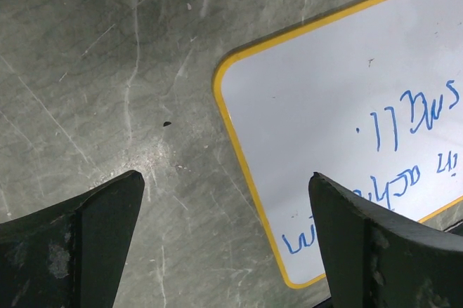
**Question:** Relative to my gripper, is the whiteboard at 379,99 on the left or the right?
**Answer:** right

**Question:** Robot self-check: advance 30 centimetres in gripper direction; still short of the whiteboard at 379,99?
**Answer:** nope

